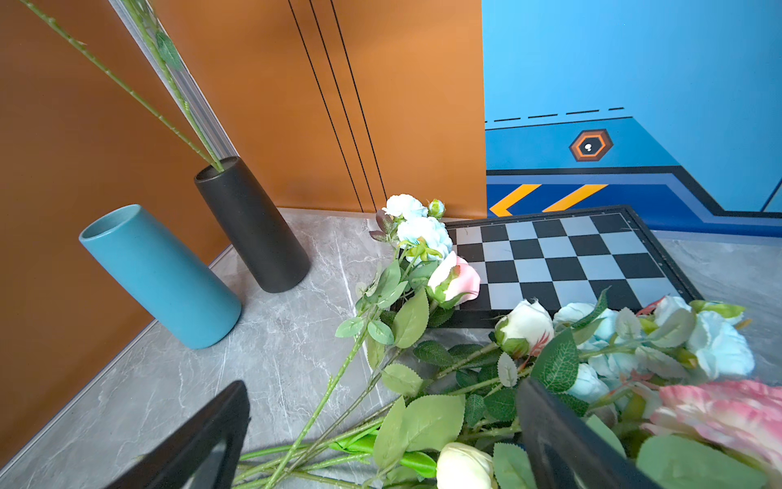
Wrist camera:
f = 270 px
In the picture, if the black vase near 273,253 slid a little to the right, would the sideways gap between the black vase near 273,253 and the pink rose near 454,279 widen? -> no
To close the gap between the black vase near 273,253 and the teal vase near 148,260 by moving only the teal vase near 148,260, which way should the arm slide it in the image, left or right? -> right
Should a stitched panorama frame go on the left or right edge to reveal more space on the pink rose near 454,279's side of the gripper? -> right
